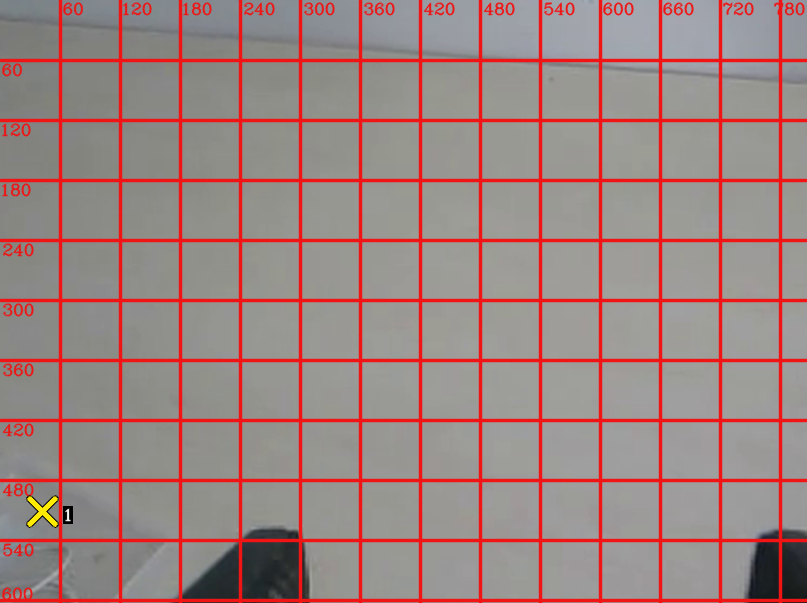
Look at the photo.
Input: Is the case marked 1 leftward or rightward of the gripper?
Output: Left.
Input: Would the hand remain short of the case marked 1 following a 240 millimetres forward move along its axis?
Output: Yep.
